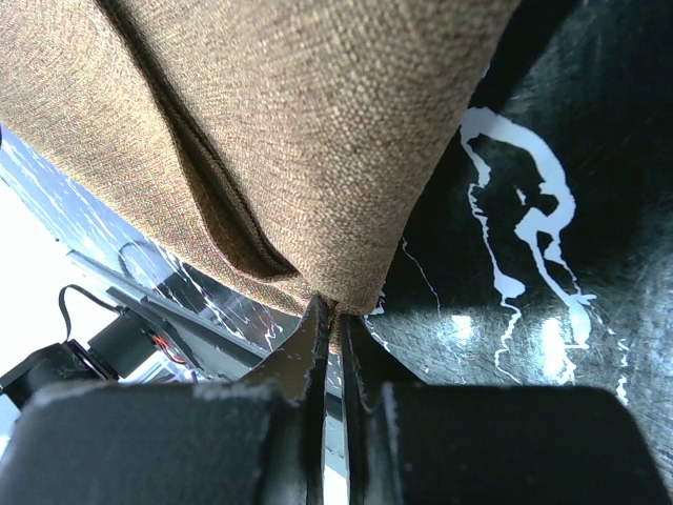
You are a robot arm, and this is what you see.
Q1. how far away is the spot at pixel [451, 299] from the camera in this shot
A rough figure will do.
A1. The depth is 11 centimeters.

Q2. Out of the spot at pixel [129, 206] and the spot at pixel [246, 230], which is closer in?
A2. It looks like the spot at pixel [246, 230] is nearer.

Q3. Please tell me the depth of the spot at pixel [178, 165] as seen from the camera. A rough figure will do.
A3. The camera is 12 centimeters from the spot at pixel [178, 165].

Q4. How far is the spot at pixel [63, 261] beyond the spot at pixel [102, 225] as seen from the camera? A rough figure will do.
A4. By about 35 centimeters.

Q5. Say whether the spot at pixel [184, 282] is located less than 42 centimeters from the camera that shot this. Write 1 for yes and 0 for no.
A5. 1

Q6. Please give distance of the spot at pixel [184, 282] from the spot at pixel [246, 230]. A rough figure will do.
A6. I get 17 centimeters.

